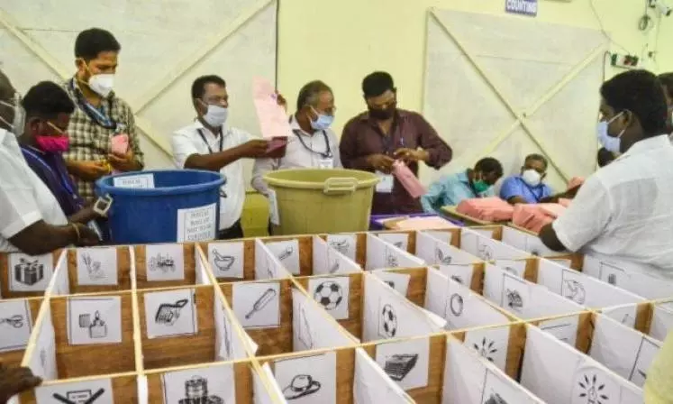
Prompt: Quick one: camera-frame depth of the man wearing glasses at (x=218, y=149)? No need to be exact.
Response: Its depth is about 4.3 m.

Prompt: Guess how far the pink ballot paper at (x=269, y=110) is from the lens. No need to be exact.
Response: Maybe 3.8 m.

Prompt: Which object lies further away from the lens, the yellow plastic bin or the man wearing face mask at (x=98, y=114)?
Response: I'd go with the man wearing face mask.

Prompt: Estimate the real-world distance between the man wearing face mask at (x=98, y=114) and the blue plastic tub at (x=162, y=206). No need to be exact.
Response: Around 1.2 m.

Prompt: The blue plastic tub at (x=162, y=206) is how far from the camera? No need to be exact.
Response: About 3.1 m from the camera.

